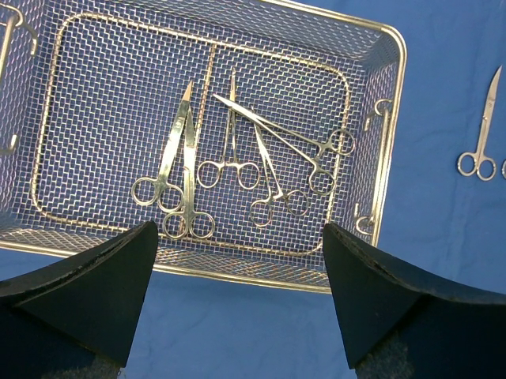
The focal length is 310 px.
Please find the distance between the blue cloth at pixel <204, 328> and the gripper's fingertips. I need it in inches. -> About 9 inches
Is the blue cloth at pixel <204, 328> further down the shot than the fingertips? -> Yes
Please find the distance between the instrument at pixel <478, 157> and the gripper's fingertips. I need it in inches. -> About 14 inches
